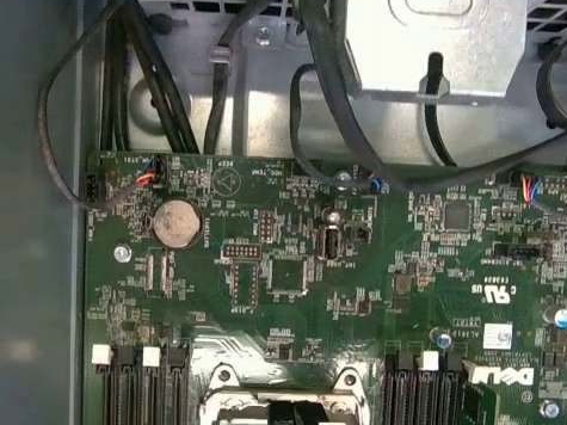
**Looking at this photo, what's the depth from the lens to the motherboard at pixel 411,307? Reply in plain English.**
The camera is 21.3cm from the motherboard at pixel 411,307.

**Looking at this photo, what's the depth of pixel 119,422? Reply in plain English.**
The camera is 20.3cm from pixel 119,422.

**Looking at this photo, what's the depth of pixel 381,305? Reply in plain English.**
The camera is 21.3cm from pixel 381,305.

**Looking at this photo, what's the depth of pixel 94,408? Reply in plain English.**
The camera is 20.2cm from pixel 94,408.

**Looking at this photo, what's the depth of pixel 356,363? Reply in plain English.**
The camera is 21.1cm from pixel 356,363.

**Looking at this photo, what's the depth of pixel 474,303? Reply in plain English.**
The camera is 21.5cm from pixel 474,303.

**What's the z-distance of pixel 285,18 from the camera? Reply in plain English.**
Depth: 21.7cm.

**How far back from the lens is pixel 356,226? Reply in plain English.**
21.0cm from the camera.

